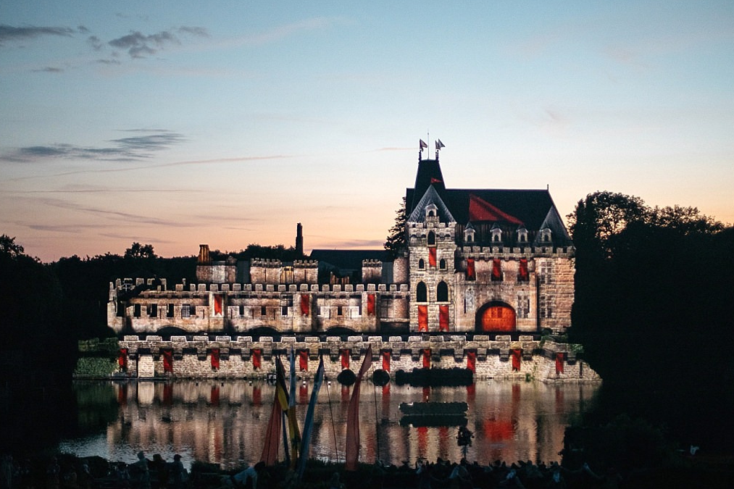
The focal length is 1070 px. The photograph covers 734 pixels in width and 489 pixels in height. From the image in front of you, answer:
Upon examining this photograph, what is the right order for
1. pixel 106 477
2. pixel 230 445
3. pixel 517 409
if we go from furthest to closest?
pixel 517 409, pixel 230 445, pixel 106 477

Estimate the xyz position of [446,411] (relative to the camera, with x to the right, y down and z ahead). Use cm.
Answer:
(475, 997, 6365)

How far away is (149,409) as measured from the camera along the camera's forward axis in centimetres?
6838

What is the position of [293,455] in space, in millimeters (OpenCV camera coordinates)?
(-2717, 7753, 39334)

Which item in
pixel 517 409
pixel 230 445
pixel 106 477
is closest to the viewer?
pixel 106 477

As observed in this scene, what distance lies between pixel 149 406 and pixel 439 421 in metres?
19.9

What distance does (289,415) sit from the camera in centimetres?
3981

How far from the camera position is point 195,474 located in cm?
3741

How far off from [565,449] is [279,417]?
13269 millimetres

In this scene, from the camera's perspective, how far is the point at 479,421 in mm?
62044

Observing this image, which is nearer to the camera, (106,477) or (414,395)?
(106,477)

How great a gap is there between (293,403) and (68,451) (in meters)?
19.1

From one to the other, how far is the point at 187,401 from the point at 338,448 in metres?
20.6

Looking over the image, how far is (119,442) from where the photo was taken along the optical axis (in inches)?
2192

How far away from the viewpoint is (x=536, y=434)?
5706cm

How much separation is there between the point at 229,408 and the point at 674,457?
118 ft

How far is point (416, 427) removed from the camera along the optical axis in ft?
199

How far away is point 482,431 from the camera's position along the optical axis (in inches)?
2295

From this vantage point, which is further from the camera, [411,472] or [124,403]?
[124,403]

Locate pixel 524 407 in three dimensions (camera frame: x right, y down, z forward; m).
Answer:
(10.09, 10.41, 68.24)

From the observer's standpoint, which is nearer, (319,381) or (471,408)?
(319,381)

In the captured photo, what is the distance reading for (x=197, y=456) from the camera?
50.8m

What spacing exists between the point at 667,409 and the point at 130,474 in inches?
1500
